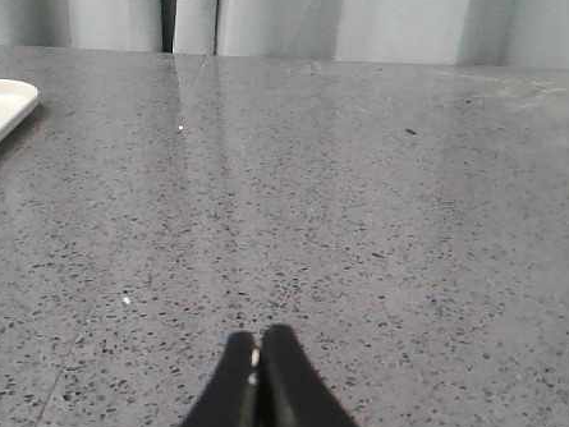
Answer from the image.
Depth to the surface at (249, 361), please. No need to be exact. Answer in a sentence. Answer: The z-distance from the camera to the surface at (249, 361) is 10cm.
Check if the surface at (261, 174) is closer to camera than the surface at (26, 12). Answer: yes
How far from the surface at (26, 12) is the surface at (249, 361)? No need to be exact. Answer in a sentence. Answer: The estimated distance from the surface at (26, 12) to the surface at (249, 361) is 61cm.
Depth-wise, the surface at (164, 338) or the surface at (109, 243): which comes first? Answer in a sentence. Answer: In this photo, of the surface at (164, 338) and the surface at (109, 243), the one closer to the camera is the surface at (164, 338).
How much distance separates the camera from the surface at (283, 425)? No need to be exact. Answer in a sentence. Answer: The surface at (283, 425) is at a depth of 8cm.
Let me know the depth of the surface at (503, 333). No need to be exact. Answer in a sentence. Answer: Along the camera's viewing axis, the surface at (503, 333) is 25cm out.
